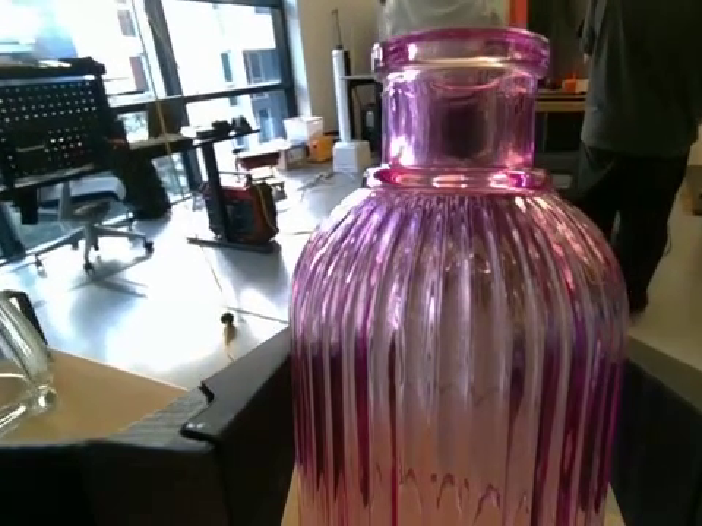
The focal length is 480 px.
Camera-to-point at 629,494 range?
The point at 629,494 sits 0.2 feet from the camera.
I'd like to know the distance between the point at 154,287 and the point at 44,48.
Straight-line distance, the point at 154,287 to the point at 44,48: 6.2 feet.
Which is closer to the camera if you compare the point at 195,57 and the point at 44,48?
Comparing the point at 195,57 with the point at 44,48, the nearer to the camera is the point at 44,48.
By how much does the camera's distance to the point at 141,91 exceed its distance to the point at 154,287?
The point at 141,91 is more remote from the camera than the point at 154,287 by 3.7 feet.
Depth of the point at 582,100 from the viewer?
In this image, the depth of the point at 582,100 is roughly 7.6 feet.
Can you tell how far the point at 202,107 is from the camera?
The point at 202,107 is at a depth of 14.6 feet.
